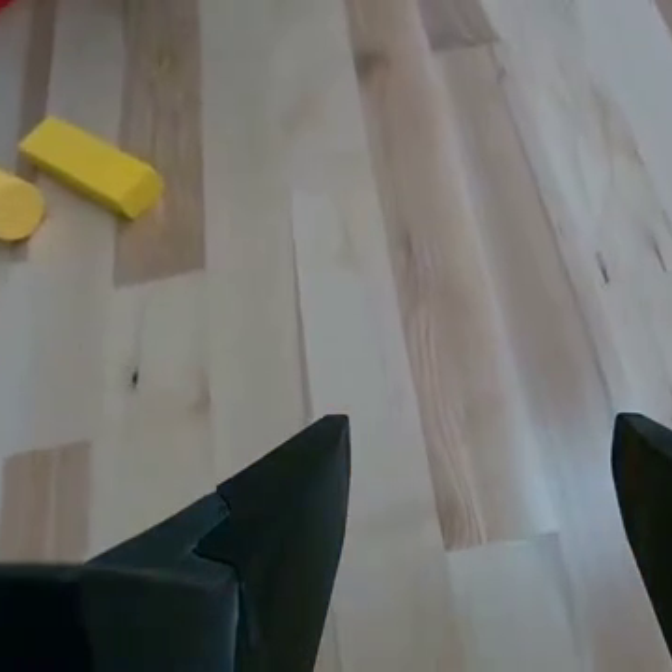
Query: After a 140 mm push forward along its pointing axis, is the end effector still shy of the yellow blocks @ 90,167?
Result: yes
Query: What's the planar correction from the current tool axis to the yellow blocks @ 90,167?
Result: Move 0.18 m left and 0.03 m up.
